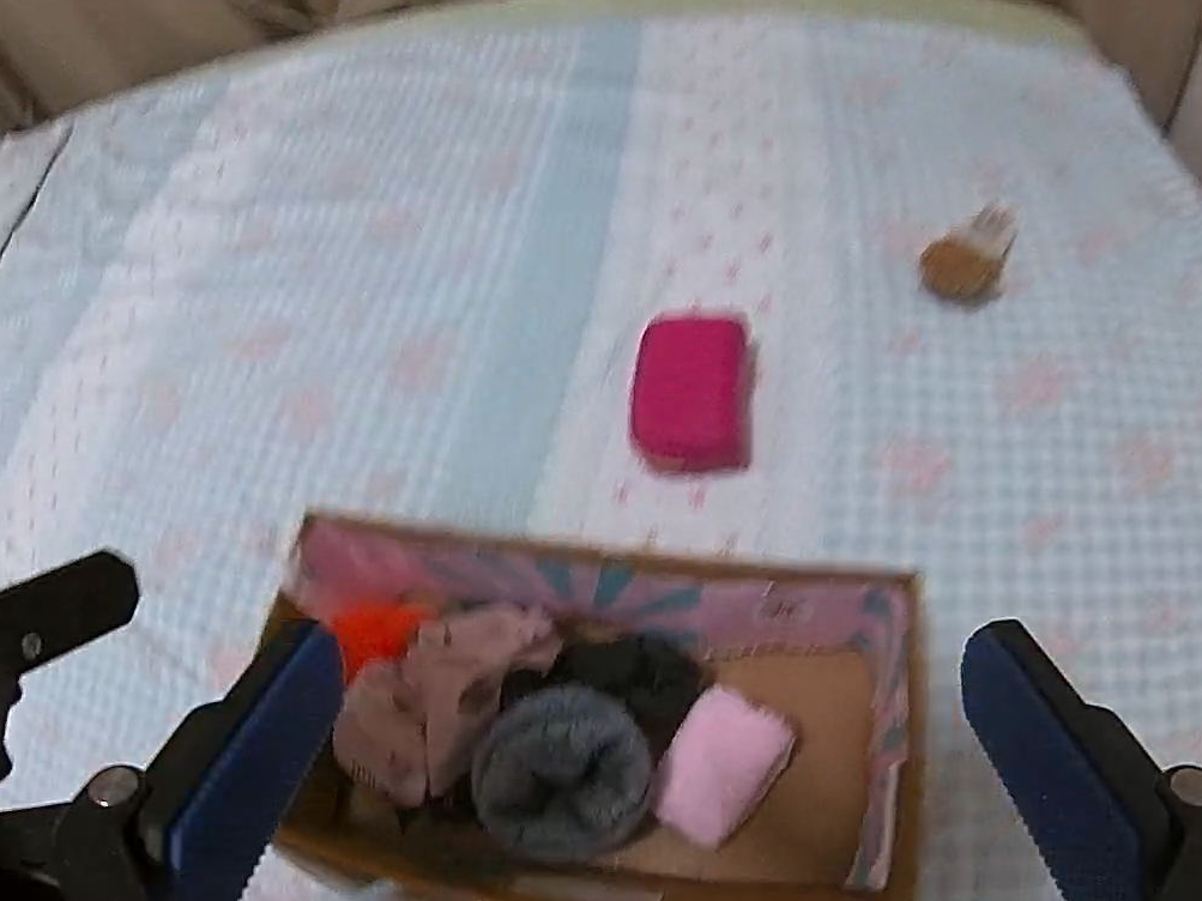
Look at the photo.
In reality, the magenta pouch is 7.4 centimeters wide.
In this photo, of the pink roll and the small brown puff, the more distant one is the small brown puff.
The z-distance from the camera to the magenta pouch is 43.5 centimeters.
